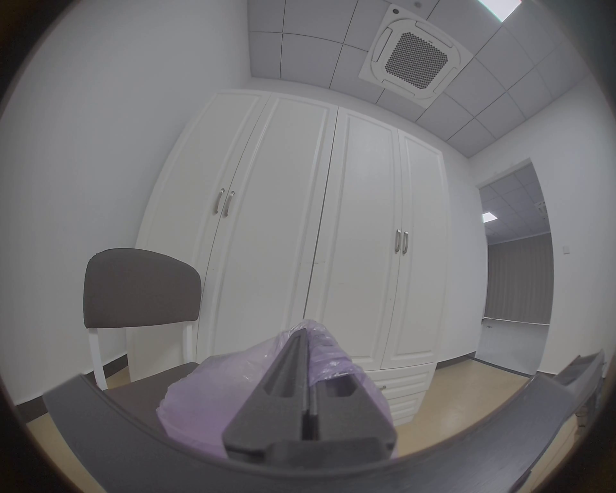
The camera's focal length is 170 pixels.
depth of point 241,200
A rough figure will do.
Maybe 0.63 m.
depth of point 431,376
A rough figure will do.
Maybe 0.62 m.
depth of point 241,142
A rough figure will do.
Maybe 0.67 m.
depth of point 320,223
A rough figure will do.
Maybe 0.67 m.
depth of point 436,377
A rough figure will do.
Maybe 1.10 m.
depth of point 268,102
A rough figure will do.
Maybe 0.72 m.
